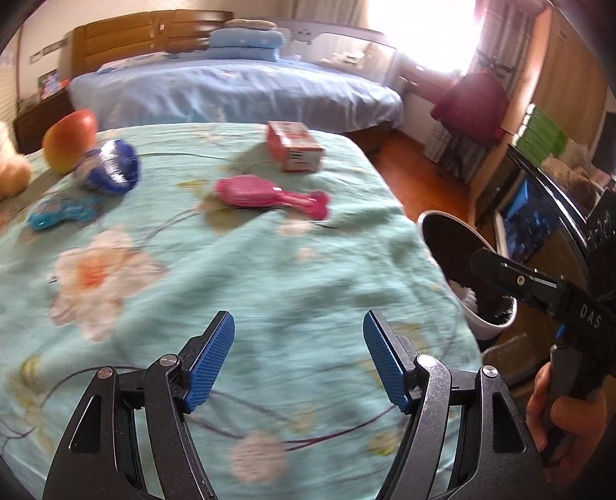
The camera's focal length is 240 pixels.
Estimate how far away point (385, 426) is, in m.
0.106
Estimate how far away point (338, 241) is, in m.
0.198
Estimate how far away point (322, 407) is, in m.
0.111
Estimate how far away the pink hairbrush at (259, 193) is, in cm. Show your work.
Physical size: about 10.6 cm
Edge pixels: (215, 186), (328, 204)
Size in pixels = sqrt((328 - 215)^2 + (204 - 186)^2) = 114 px
Distance from the camera = focal length * physical size / size in pixels = 240 * 10.6 / 114 = 22.3 cm
